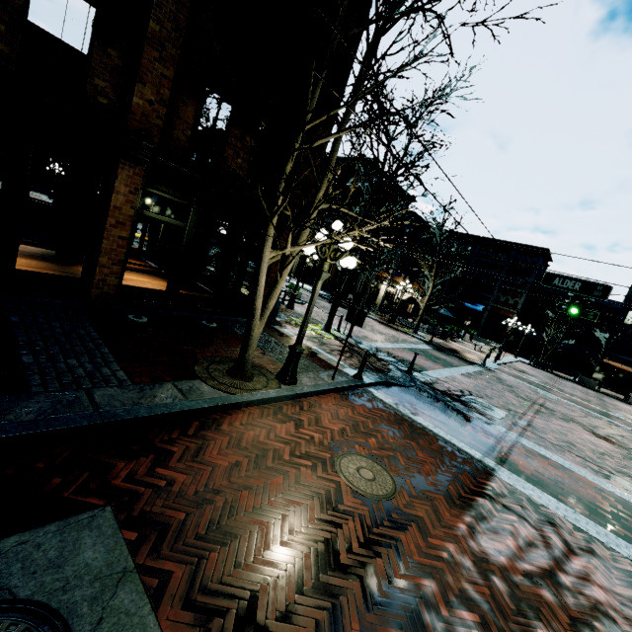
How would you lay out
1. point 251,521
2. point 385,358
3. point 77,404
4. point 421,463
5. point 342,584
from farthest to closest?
point 385,358 > point 421,463 > point 77,404 > point 251,521 > point 342,584

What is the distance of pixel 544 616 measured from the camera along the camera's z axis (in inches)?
140

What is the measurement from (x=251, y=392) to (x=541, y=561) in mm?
5098

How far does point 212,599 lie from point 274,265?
30.8 feet

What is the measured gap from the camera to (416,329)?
80.2 feet

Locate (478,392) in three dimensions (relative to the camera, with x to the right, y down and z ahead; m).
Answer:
(6.68, 3.15, 12.99)

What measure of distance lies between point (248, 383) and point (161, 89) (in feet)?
22.3

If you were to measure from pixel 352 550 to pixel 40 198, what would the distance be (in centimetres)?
4023

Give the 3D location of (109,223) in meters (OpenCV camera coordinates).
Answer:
(-4.71, -2.10, 7.20)

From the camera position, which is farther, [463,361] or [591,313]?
[463,361]

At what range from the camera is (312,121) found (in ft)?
16.3

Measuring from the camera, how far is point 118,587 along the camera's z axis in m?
2.50

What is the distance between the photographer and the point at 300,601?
2850mm

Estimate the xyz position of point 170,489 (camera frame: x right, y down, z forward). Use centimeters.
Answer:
(-164, 195, 355)

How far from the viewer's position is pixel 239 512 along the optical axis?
11.7 feet

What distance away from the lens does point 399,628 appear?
2.91 meters

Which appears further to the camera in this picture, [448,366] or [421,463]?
[448,366]

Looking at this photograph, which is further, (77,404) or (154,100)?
(154,100)

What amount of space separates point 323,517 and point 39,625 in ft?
8.70

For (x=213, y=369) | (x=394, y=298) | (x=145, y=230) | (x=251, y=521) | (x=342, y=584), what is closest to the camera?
(x=342, y=584)

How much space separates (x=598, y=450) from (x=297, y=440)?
11381 millimetres

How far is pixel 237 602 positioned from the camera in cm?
268

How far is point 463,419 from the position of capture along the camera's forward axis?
9.12 meters
